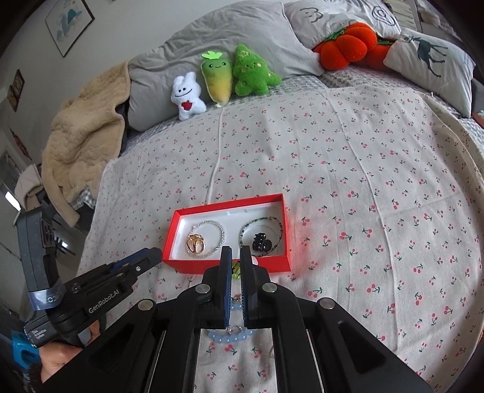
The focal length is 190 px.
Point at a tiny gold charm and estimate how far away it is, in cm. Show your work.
Location: (195, 245)
Edges: (193, 233), (196, 254)
Apparent size = sqrt((196 - 193)^2 + (254 - 233)^2) = 21 px
True size: about 3.1 cm
Depth = focal length * true size / apparent size = 190 * 3.1 / 21 = 28.0 cm
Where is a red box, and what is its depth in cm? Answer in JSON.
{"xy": [276, 264], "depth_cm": 21.6}
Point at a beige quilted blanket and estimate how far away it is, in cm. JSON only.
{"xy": [88, 128], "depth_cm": 67.3}
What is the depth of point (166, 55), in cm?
63.8
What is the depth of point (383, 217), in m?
0.21
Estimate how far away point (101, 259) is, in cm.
39.4
